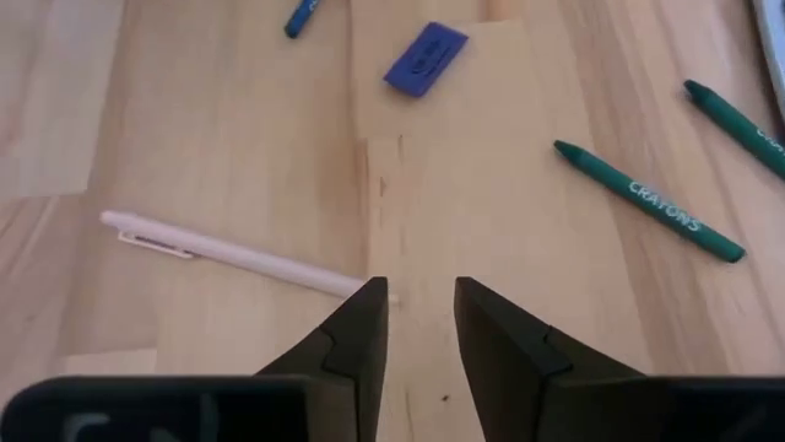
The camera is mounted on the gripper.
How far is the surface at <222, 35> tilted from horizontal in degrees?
0
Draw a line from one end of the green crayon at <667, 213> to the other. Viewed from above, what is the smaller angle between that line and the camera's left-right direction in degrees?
40
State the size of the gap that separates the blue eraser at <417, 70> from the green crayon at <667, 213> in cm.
6.6
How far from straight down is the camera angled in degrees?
20
